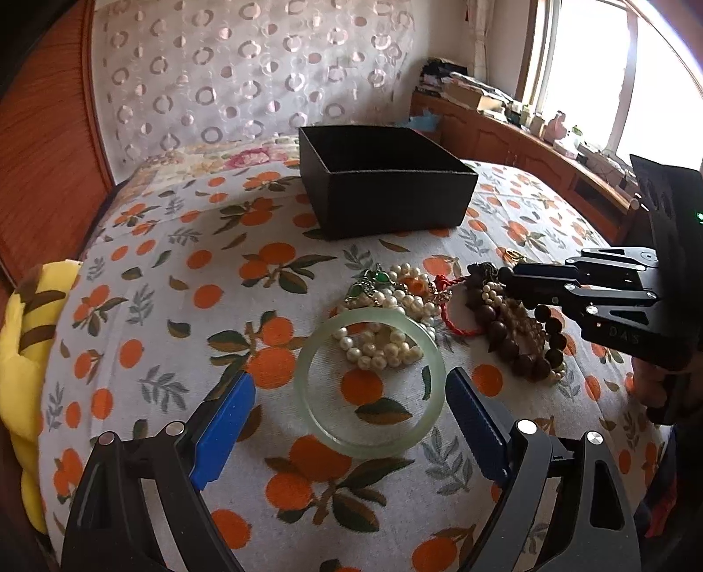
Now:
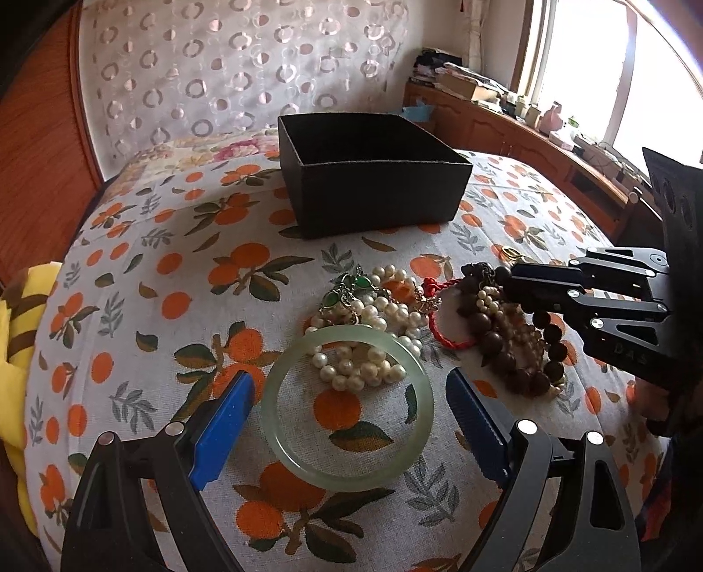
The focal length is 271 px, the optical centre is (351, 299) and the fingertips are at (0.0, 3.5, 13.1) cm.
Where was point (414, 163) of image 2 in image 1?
[425, 172]
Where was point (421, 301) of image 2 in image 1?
[434, 293]
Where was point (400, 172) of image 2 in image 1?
[413, 181]
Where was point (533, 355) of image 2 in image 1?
[535, 343]
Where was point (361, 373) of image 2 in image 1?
[384, 353]
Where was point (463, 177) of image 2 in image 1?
[469, 186]
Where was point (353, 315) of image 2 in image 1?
[376, 304]
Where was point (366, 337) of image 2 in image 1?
[388, 319]
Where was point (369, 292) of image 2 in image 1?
[387, 286]
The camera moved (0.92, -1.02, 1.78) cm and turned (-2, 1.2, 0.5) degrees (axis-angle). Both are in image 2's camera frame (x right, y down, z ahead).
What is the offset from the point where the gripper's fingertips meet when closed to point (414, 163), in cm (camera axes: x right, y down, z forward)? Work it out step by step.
Match in image 1: (425, 172)
Lens distortion: too large to triangulate
Estimated depth ≈ 15.4 cm
Right of the camera ≈ 4.0 cm
Down from the camera ≈ -8.7 cm
Offset = (right, down, depth) - fingertips = (4.0, -8.7, 15.4) - (0.0, 3.5, 13.1) = (4.0, -12.2, 2.3) cm
Between the fingers? no
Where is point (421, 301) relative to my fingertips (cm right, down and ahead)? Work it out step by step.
Match in image 1: (434, 293)
Lens distortion: small
Without the rotation = (434, 293) rotated by (2, -1.2, -0.5) degrees = (428, 283)
Shift in y = 283 - 301 = -18 px
Pixels from centre = 283 - 299 = -16 px
Depth = (focal length * move down - pixels from centre * move ahead) / shift = (271 * (-1.02) - (-16) * 1.78) / (-18) = (-276.42 - (-28.48)) / (-18) = -247.94 / (-18) = 13.8 cm
Right of the camera = (x - centre x) * depth / focal length = (421 - 351) * 13.8 / 271 = 3.6 cm
Down from the camera = (y - centre y) * depth / focal length = (301 - 299) * 13.8 / 271 = 0.1 cm
Offset = (right, down, depth) - fingertips = (3.6, 0.1, 13.8) - (0.0, 3.5, 13.1) = (3.6, -3.4, 0.7) cm
Between the fingers? no
